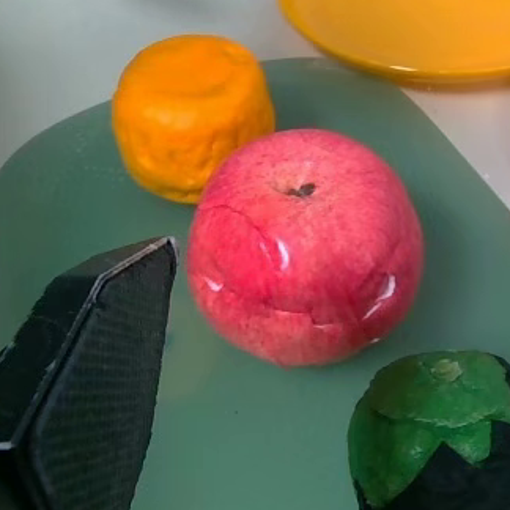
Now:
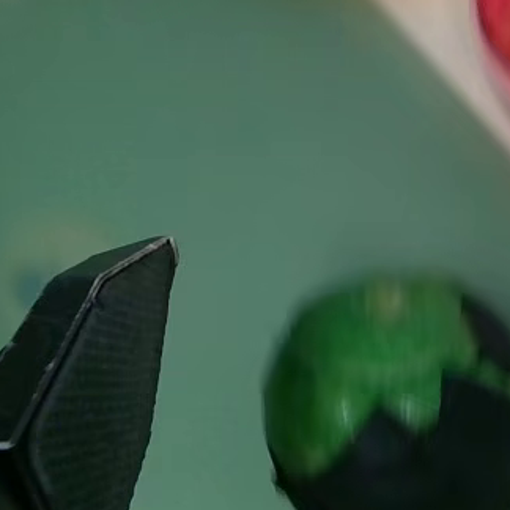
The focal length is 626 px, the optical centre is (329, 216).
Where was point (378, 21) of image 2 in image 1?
[438, 145]
